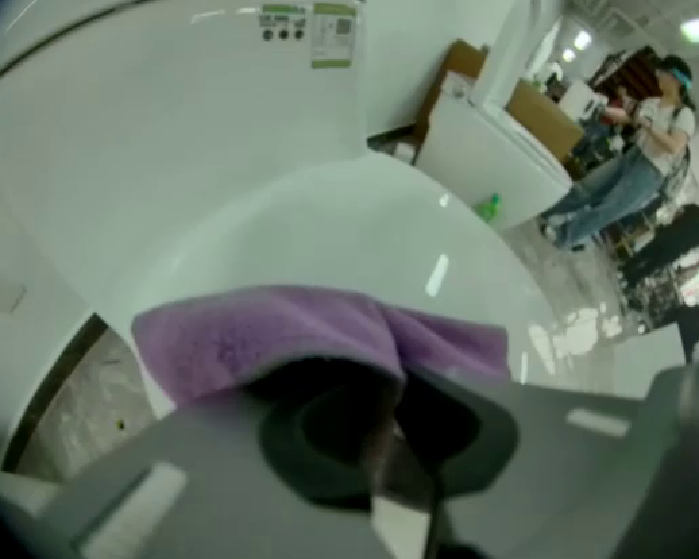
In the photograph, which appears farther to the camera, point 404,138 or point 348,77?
point 404,138

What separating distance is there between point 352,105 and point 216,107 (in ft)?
0.554

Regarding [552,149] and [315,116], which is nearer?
[315,116]

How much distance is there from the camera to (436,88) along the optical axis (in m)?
0.742

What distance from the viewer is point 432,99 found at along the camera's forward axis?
2.619ft

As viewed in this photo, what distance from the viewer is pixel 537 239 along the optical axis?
960mm

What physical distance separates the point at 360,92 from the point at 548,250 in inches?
58.69

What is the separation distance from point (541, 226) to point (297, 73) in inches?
65.61

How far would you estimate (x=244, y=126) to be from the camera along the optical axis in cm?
16.0

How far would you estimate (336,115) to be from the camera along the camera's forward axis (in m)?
0.213

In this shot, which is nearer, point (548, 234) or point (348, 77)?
point (348, 77)

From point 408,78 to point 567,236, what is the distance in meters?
1.515

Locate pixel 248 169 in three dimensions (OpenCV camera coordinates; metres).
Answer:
(-0.115, -0.118, 0.198)

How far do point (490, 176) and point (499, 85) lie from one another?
1.584ft

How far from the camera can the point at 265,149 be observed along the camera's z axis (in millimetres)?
194

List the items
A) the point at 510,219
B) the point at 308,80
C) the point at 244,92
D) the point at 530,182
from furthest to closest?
the point at 510,219 > the point at 530,182 > the point at 308,80 > the point at 244,92

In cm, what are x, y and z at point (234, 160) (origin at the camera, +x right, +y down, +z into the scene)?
(-12.3, -11.9, 17.9)

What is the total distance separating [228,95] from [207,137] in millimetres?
42

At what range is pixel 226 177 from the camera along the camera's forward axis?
186mm

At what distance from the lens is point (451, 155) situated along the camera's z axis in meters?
0.699

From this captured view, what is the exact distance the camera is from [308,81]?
0.161 meters

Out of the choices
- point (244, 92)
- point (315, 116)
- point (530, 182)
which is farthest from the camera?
point (530, 182)

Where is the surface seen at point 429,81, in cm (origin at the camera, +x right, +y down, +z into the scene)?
(38.4, -101.9, 71.1)
